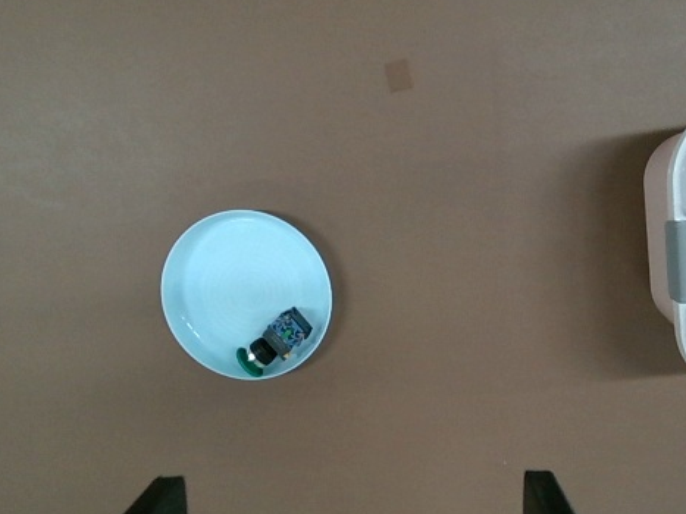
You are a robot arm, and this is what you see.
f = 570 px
Looking through the camera, point (246,71) is about 0.59m away.
Point (550,395) is at a depth of 0.60m.
Seen from the camera, point (417,370) lies at a depth of 0.62m.
The segment joining point (356,488) and point (417,370) has a length of 0.16m.
The distance from the camera to point (470,388) is 0.61m.
In camera coordinates, point (385,347) has a depth of 0.62m.
